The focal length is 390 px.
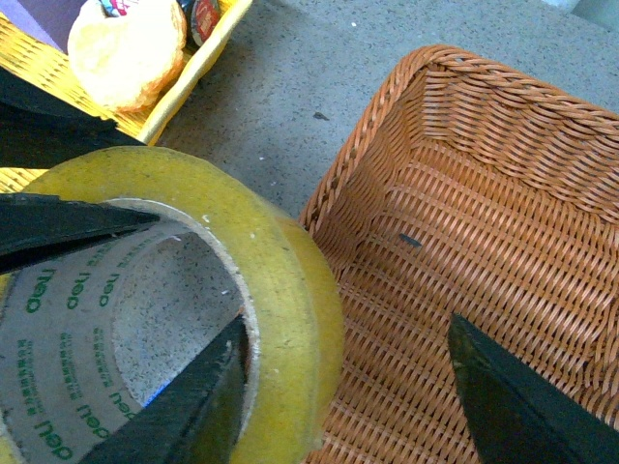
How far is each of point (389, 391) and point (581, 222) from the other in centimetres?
18.2

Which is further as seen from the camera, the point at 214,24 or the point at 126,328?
the point at 214,24

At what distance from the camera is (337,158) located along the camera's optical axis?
0.23m

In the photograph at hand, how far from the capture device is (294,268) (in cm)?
9.2

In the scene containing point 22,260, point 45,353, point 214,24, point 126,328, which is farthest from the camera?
point 214,24

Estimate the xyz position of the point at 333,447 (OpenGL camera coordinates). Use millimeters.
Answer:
(14, -128, -232)

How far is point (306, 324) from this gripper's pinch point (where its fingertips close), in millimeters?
14

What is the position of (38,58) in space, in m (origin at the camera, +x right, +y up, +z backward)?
(-0.221, 0.145, -0.311)

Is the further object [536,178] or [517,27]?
[517,27]

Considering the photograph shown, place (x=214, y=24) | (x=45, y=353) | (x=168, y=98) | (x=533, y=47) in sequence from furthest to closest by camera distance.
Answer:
(x=533, y=47) → (x=214, y=24) → (x=168, y=98) → (x=45, y=353)

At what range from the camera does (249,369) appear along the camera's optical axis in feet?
0.30

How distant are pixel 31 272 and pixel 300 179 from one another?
0.670 ft

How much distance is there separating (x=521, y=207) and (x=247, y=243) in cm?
24.8

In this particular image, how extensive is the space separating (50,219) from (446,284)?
23.2 centimetres

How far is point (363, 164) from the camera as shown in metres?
0.24

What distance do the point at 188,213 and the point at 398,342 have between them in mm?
194

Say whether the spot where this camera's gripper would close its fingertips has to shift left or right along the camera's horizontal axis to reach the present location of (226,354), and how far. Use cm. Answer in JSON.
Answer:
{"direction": "left", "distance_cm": 2.6}

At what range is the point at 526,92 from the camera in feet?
0.79

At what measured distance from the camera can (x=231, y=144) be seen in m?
0.30

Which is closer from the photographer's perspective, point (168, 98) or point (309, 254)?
point (309, 254)

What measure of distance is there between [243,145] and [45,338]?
212 millimetres

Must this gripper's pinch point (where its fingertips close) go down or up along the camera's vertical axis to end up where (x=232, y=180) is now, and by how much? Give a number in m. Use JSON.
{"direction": "up", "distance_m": 0.037}

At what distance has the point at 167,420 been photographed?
0.07m

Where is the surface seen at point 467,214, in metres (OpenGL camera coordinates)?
(0.112, 0.016, -0.273)

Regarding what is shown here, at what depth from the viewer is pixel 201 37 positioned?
0.954 feet

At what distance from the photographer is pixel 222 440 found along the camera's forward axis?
0.08 m

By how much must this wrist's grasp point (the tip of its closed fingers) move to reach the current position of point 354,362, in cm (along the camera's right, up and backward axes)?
(2.1, -5.9, -14.8)
